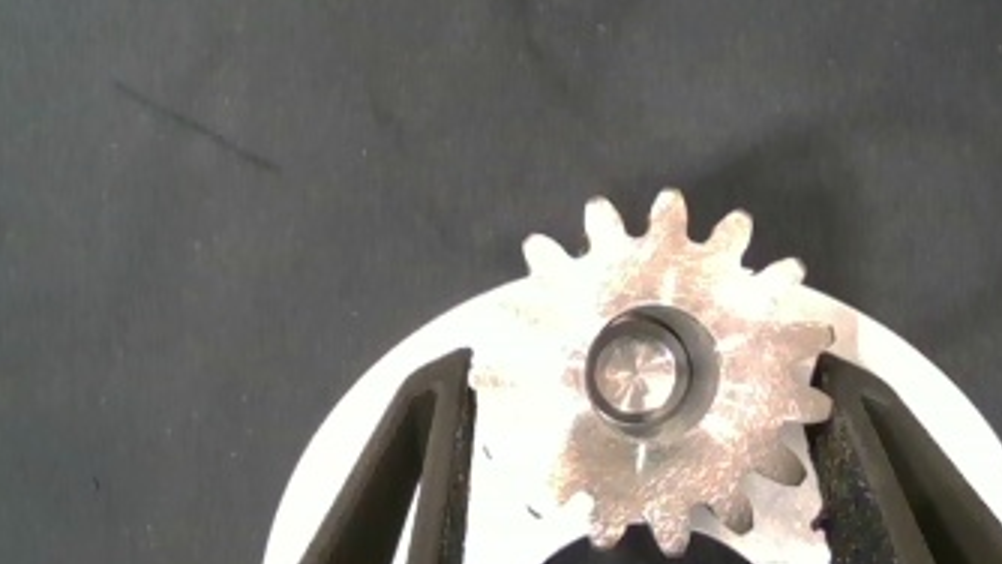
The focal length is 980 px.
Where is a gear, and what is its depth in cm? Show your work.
Pixel: (649, 376)
Edges: (541, 460), (794, 262)
Apparent span = sqrt((794 - 541)**2 + (460 - 262)**2) = 321 px
True span ~ 3.8 cm
Distance from the camera = focal length * true span / apparent span = 980 * 3.8 / 321 = 11.6 cm
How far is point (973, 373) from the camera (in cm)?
16.4
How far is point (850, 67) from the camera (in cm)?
15.8
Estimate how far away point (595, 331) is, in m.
0.113
